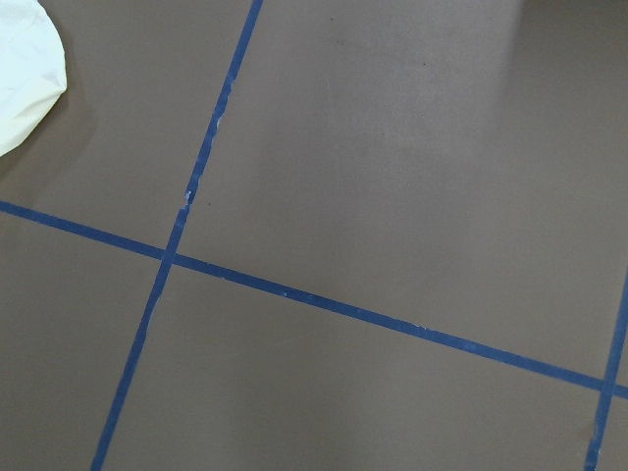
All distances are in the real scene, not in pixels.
> Let me check the distance from pixel (355, 43) to pixel (510, 265).
About 0.253 m.
> I want to know how far pixel (440, 407) is from pixel (557, 162).
Just about 0.245 m.
> I'd like the distance from the camera to pixel (440, 407).
0.390 m.
> If I'm looking through this camera, how far away is pixel (510, 265)?
Depth: 0.404 m.
> Given 0.6 m, is pixel (355, 43) nearer the camera than that? Yes or no?
yes
> Distance of pixel (557, 162) from the lens?
Around 0.414 m.
> If you measured straight from pixel (111, 24) to pixel (246, 160) with a ruler, what would you get?
~0.198 m
> What's the depth of pixel (257, 296) in this frame?
I'd say 0.409 m.
